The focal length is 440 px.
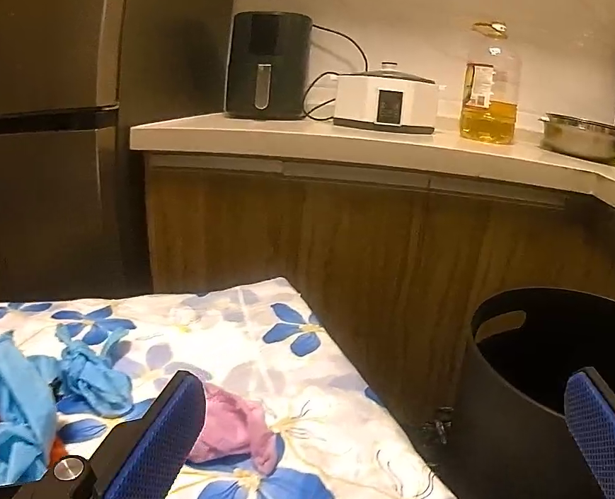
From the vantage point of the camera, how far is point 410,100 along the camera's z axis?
3.292 ft

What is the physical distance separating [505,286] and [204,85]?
988 millimetres

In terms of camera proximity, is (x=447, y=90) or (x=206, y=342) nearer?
(x=206, y=342)

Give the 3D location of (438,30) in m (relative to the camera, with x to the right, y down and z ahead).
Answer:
(0.384, -0.694, 1.202)

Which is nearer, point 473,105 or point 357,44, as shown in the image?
point 473,105

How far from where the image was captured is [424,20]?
3.942 ft

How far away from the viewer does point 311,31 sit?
4.152 ft

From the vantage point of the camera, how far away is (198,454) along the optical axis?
0.262 metres

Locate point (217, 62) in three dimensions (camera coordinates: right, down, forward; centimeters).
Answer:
(-30.1, -58.3, 127.6)

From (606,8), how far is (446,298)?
1.160 meters

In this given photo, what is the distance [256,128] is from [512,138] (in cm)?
70.4

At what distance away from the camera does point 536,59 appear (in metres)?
1.169

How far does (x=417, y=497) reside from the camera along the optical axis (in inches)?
10.21

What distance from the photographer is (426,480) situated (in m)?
0.277

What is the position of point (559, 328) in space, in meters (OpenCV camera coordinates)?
(0.261, 0.084, 0.398)

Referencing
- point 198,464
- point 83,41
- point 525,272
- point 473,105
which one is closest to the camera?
point 198,464

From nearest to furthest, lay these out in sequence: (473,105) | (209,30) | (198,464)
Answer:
(198,464) < (473,105) < (209,30)

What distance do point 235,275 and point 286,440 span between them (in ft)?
2.247

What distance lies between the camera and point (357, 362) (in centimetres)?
99.6

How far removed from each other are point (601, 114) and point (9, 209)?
1.756 metres

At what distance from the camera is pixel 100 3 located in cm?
68.2

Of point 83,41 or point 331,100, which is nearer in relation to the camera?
point 83,41

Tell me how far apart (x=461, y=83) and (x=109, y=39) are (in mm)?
1018
